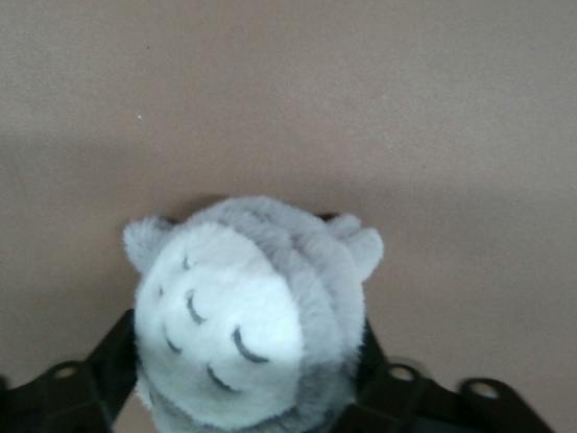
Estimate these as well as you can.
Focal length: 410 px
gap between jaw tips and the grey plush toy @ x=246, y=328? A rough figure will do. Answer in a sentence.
The grey plush toy @ x=246, y=328 is located 6 centimetres from the end effector's fingertips.
